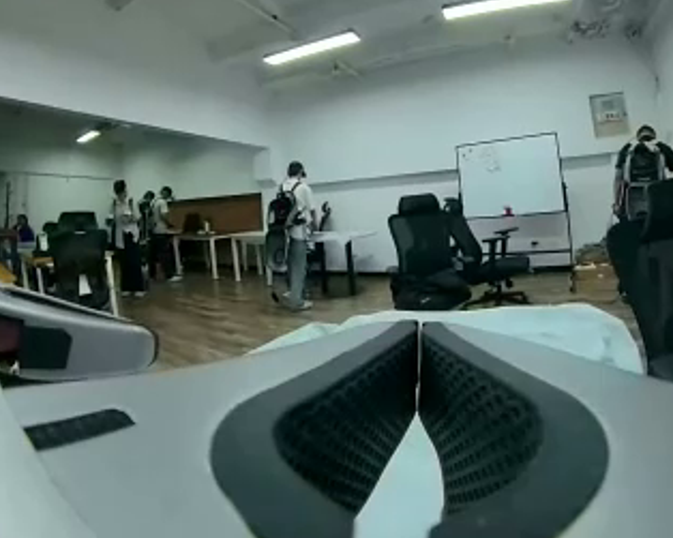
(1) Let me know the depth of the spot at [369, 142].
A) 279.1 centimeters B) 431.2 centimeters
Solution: B)
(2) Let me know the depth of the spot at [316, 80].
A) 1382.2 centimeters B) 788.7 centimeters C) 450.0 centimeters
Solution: C)
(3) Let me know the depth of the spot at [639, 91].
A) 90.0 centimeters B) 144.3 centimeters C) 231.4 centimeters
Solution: C)
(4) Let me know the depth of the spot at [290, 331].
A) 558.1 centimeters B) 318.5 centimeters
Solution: B)
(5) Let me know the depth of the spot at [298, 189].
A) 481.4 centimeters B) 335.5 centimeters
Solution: B)
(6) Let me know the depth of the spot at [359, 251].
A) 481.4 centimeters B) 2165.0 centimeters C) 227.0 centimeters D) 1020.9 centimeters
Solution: A)
